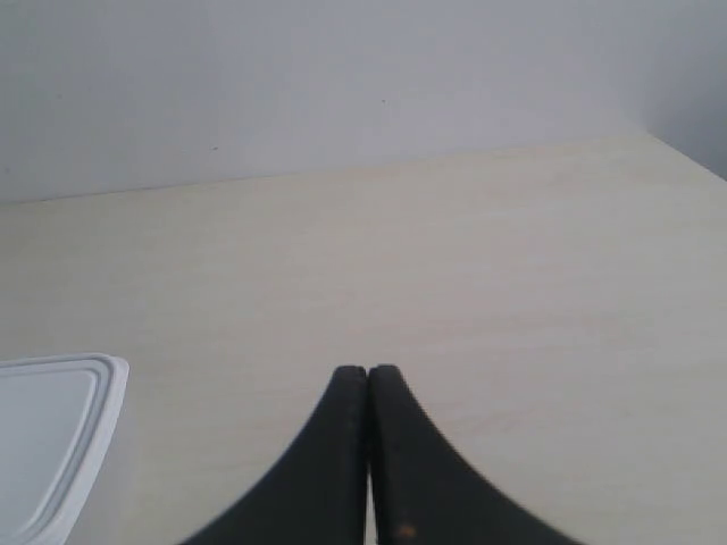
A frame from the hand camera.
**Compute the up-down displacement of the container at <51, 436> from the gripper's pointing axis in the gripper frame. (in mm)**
down 105 mm

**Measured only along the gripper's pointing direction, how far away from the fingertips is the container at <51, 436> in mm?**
125 mm

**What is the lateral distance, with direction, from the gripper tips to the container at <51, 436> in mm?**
left 150 mm

